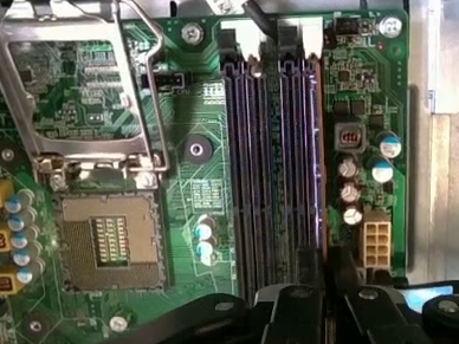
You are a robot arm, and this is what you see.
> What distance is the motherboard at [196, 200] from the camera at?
~18 centimeters
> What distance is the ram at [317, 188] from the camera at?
~17 centimeters
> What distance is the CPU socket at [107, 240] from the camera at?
~19 centimeters
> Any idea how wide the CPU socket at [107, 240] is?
~4 centimeters
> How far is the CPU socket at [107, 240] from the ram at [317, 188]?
~9 centimeters
